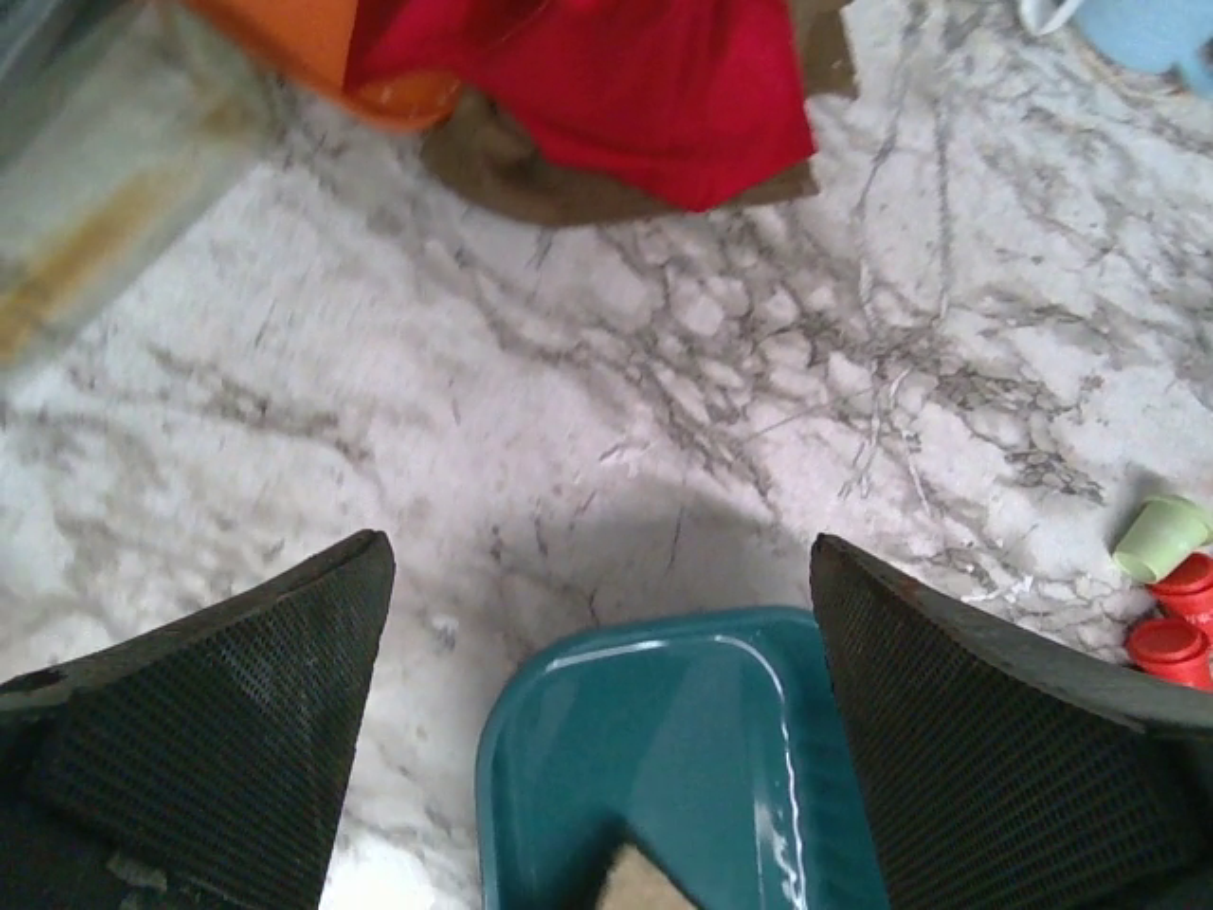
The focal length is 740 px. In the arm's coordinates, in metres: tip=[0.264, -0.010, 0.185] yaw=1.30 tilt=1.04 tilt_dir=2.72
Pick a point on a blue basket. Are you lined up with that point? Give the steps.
Blue basket: pixel (685, 738)
Spot straight below the gripper: (486, 558)
Offset right in the image: about 0.090 m
Offset up in the image: about -0.080 m
Image right, in the arm's axes = (cos(yaw), sin(yaw)) = (cos(1.30), sin(1.30)) = (0.267, 0.964)
Image up, in the arm's axes = (-sin(yaw), cos(yaw)) = (-0.964, 0.267)
Move = offset right * image right + offset up * image up = 0.090 * (0.267, 0.964) + (-0.080) * (-0.964, 0.267) = (0.101, 0.065) m
Target = tip + move = (0.264, -0.010) + (0.101, 0.065) = (0.365, 0.055) m
Length of the move = sqrt(0.101^2 + 0.065^2) = 0.120 m
Lined up (within 0.02 m)? 0.120 >= 0.02, so no
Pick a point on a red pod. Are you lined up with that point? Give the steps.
Red pod: pixel (1168, 649)
Spot straight below the gripper: (486, 558)
Offset right in the image: about 0.342 m
Offset up in the image: about -0.047 m
Image right, in the arm's axes = (cos(yaw), sin(yaw)) = (cos(1.30), sin(1.30)) = (0.267, 0.964)
Image up, in the arm's axes = (-sin(yaw), cos(yaw)) = (-0.964, 0.267)
Move = offset right * image right + offset up * image up = 0.342 * (0.267, 0.964) + (-0.047) * (-0.964, 0.267) = (0.137, 0.317) m
Target = tip + move = (0.264, -0.010) + (0.137, 0.317) = (0.401, 0.307) m
Length of the move = sqrt(0.137^2 + 0.317^2) = 0.345 m
Lined up (within 0.02 m)? 0.345 >= 0.02, so no
